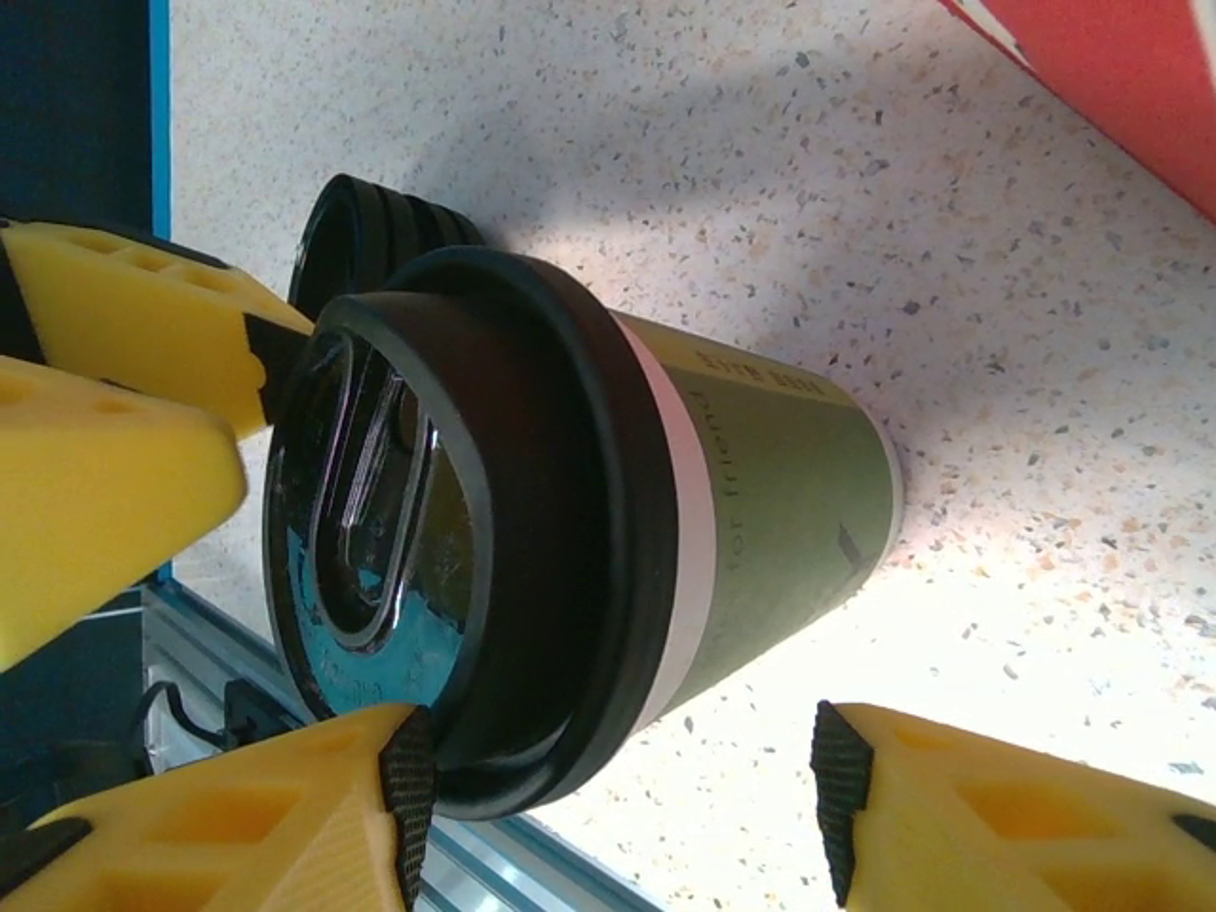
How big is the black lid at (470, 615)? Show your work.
True size ≈ 8.1 cm
Endpoints: (470, 249), (470, 817)
Apparent size = 817 - 249 = 568 px
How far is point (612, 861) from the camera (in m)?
0.255
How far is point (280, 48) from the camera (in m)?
0.411
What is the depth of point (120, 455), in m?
0.095
